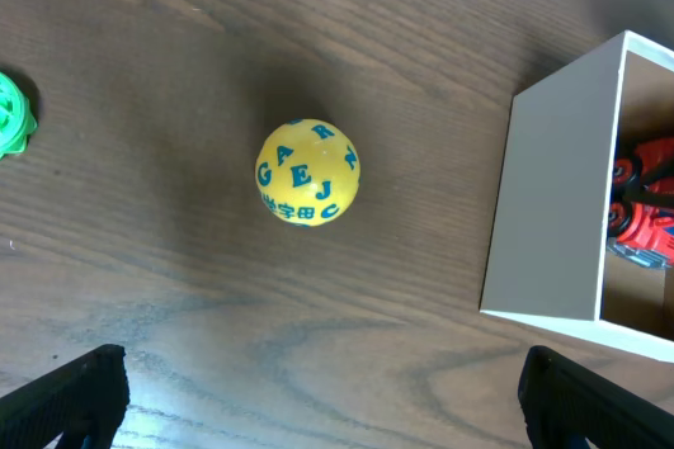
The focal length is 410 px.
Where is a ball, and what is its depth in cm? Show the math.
Pixel: (307, 164)
Edge pixels: (307, 119), (307, 225)
Apparent size = 225 - 119 = 106 px
True size: about 6.2 cm
Distance from the camera = focal length * true size / apparent size = 410 * 6.2 / 106 = 24.0 cm
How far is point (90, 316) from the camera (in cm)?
24.9
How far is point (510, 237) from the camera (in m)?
0.31
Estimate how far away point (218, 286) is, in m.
0.27
